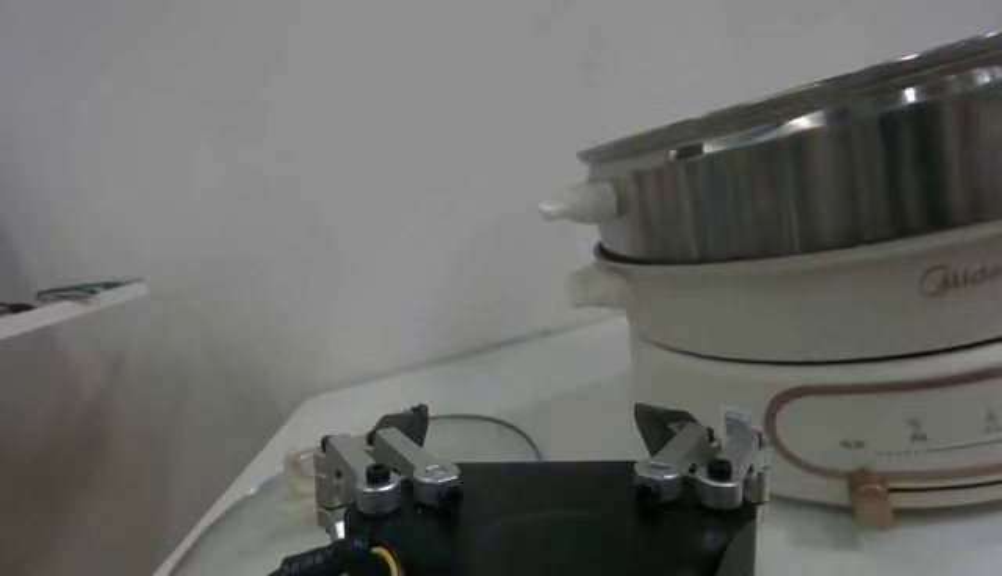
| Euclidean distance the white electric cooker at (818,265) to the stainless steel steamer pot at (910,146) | 0.06 m |
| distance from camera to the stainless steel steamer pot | 0.21 m |
